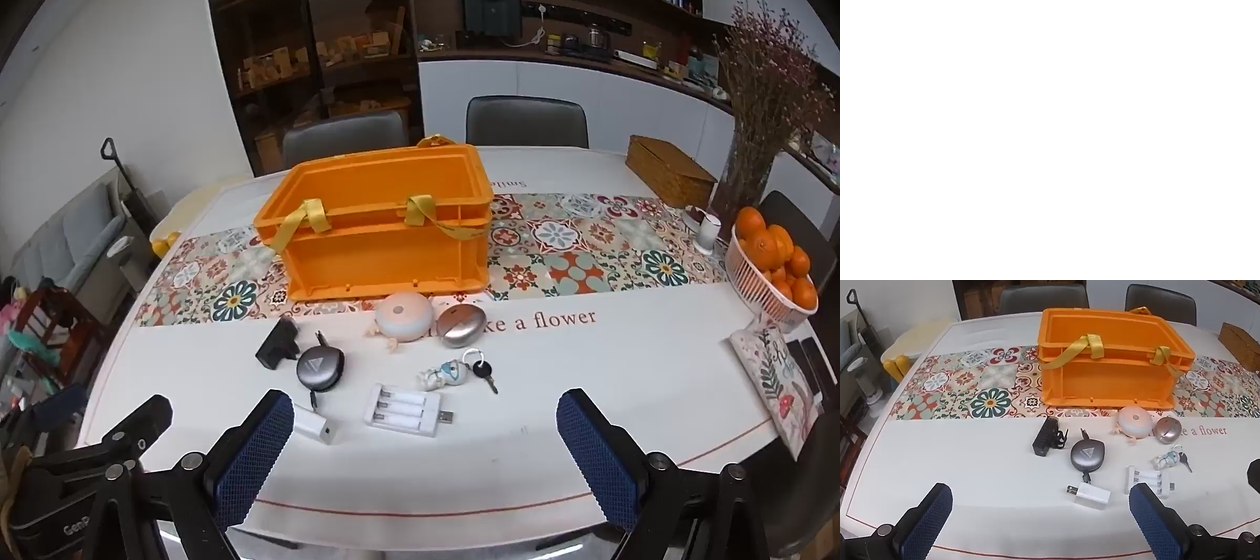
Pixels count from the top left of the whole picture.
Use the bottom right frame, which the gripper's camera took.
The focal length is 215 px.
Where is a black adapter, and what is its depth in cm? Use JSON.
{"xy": [1046, 437], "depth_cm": 35.8}
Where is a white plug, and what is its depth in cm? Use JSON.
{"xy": [1092, 495], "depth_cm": 27.9}
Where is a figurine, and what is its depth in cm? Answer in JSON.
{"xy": [1170, 459], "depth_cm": 31.4}
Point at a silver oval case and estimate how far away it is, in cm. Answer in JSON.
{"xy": [1167, 430], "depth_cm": 34.8}
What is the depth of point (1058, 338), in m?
0.489
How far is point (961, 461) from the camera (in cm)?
36.7
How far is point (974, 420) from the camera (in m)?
0.430
